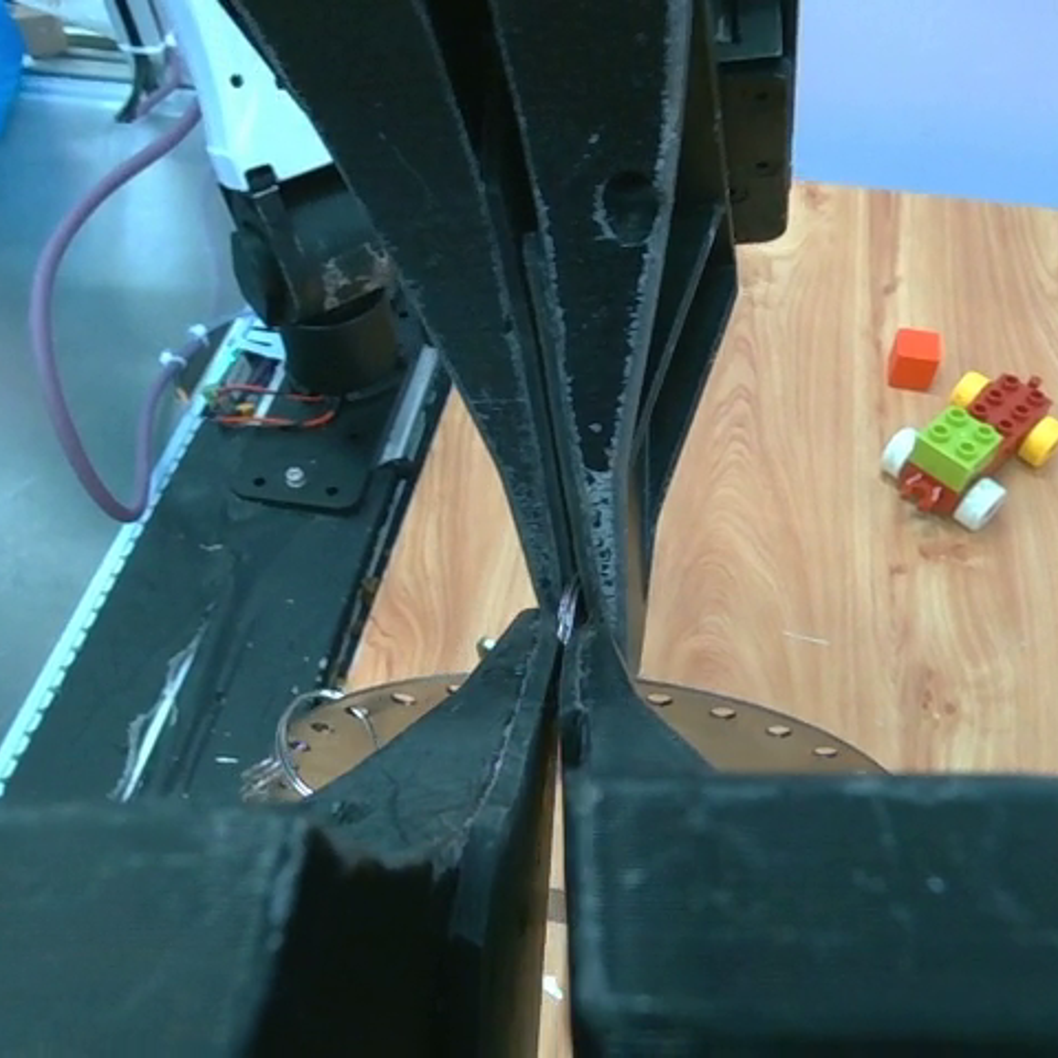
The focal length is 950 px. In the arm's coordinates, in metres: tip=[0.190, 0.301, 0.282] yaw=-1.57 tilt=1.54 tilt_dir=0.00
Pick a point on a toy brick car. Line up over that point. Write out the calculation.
Toy brick car: pixel (944, 457)
Going straight down, the gripper lands at: (550, 1004)
Offset right in the picture ≈ 0.189 m
Offset up in the picture ≈ 0.242 m
Picture right, in the arm's axes = (cos(yaw), sin(yaw)) = (cos(-1.57), sin(-1.57)) = (0.001, -1.000)
Picture up, in the arm's axes = (-sin(yaw), cos(yaw)) = (1.000, 0.001)
Move = offset right * picture right + offset up * picture up = 0.189 * (0.001, -1.000) + 0.242 * (1.000, 0.001) = (0.242, -0.189) m
New position = tip + move = (0.190, 0.301) + (0.242, -0.189) = (0.432, 0.112) m
Distance to move = sqrt(0.242^2 + (-0.189)^2) = 0.307 m
Lined up before moving (within 0.02 m)? 0.307 >= 0.02, so no
